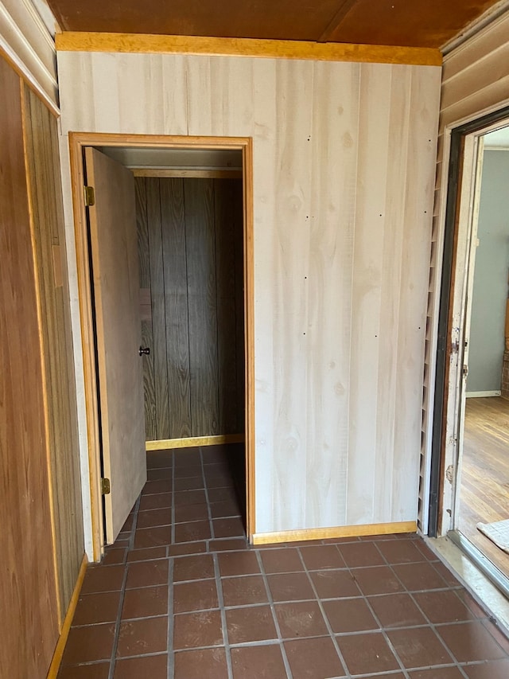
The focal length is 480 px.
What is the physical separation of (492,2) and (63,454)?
244cm

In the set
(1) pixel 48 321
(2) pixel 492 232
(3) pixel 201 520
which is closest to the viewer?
(1) pixel 48 321

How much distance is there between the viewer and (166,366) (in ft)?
12.1

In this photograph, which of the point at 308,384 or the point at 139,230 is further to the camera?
the point at 139,230

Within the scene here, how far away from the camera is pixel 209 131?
2164mm

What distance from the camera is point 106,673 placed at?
1.74 m

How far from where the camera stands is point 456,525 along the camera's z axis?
8.48ft

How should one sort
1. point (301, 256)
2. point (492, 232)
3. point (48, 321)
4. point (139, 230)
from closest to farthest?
point (48, 321) → point (301, 256) → point (139, 230) → point (492, 232)

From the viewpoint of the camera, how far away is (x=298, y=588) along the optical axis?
2.18 metres

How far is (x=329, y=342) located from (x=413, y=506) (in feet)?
3.40

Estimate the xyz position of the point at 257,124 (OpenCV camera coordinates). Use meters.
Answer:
(0.01, -0.98, 2.19)

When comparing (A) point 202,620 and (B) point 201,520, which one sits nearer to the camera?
(A) point 202,620

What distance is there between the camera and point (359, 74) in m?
2.21

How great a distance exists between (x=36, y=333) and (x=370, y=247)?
1.56 meters

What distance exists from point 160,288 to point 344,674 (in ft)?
8.66

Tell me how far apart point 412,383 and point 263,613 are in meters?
1.30

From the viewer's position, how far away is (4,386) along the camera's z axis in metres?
1.30

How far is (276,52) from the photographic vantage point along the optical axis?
2137 millimetres

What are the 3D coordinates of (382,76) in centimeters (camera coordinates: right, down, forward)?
(59, -122, 222)

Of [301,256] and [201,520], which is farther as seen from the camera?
[201,520]

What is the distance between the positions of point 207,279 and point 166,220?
51 cm

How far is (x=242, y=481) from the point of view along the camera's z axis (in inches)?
126

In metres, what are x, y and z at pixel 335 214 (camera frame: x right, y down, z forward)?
(0.39, -0.60, 2.30)
